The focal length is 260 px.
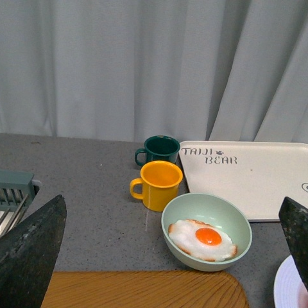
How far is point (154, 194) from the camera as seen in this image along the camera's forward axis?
0.452m

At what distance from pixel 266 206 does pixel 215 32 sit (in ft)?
1.211

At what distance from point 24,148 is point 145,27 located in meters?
0.411

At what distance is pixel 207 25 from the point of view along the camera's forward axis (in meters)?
0.525

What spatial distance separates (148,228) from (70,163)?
26.2 centimetres

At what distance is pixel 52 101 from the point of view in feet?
2.123

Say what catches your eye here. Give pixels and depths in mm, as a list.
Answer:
- plate (282, 293): 329 mm

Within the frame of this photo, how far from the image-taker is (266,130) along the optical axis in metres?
0.673

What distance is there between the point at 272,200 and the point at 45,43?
597mm

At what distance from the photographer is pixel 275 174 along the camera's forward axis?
60.1 cm

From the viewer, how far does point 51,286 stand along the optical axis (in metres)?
0.332

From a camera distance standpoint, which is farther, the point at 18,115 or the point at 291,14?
the point at 18,115

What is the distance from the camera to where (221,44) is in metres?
0.561

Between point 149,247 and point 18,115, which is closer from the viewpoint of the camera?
point 149,247

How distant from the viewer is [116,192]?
1.697 feet

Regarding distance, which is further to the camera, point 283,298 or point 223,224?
point 223,224

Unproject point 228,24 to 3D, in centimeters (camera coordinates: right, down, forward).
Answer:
(15.5, -27.1, 54.1)

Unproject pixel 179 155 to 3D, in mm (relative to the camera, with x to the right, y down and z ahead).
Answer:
(61, 4, 627)
